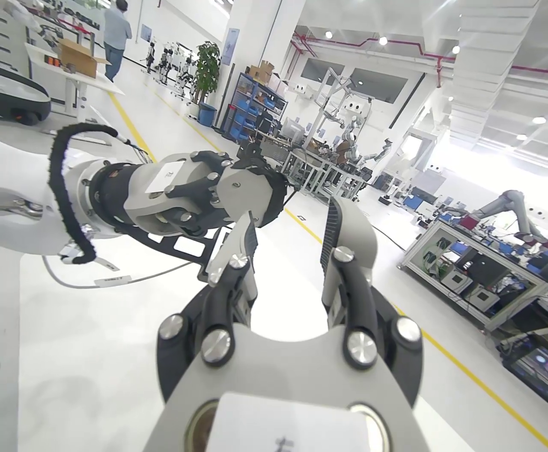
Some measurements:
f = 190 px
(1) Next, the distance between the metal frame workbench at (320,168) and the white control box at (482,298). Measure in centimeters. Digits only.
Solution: 321.7
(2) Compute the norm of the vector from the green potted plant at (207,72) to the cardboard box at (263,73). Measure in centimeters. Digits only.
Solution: 141.0
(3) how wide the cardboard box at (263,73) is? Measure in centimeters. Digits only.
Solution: 52.2
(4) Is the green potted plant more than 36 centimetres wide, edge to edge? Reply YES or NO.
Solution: YES
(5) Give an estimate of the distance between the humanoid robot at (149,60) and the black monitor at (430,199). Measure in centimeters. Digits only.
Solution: 976.6
